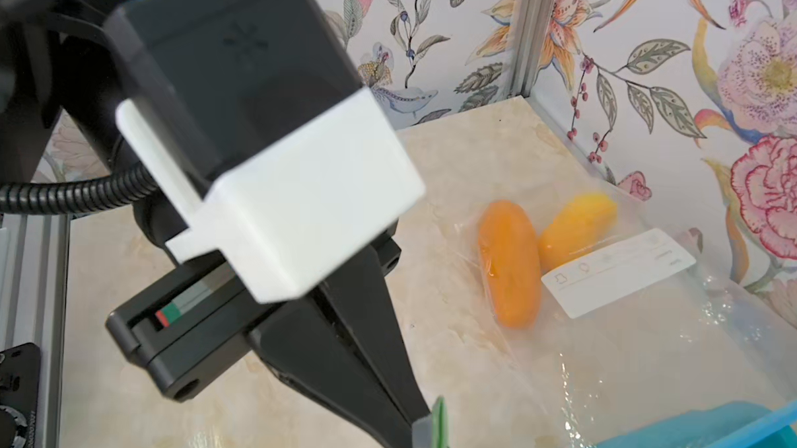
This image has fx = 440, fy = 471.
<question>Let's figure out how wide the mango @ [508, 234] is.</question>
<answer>61 mm.</answer>
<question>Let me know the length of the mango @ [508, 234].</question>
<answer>144 mm.</answer>
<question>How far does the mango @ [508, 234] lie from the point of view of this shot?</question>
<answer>499 mm.</answer>
